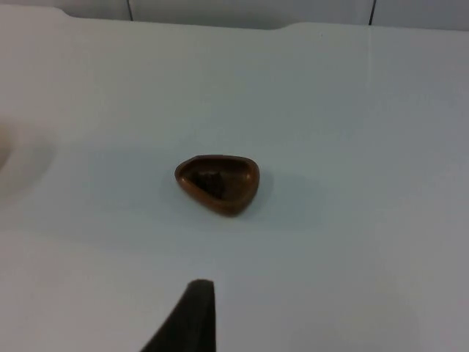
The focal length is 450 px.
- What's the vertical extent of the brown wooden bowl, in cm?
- 2.3 centimeters
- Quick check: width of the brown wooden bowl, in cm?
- 8.7 centimeters
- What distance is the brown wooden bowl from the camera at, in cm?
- 49.9 centimeters
